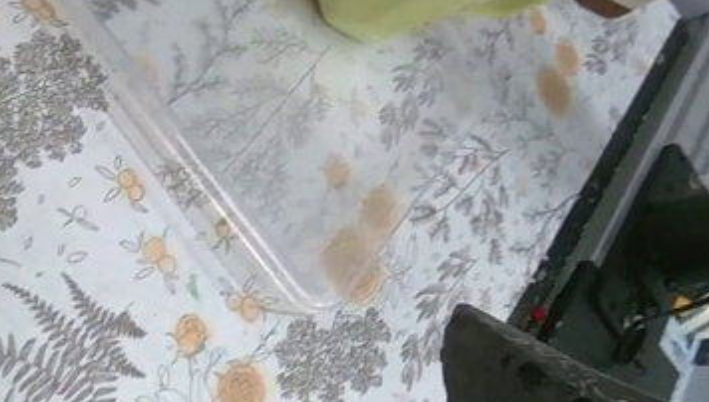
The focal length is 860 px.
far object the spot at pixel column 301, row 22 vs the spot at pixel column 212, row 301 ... the spot at pixel column 301, row 22
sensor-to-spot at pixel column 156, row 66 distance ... 430mm
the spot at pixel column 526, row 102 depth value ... 645mm
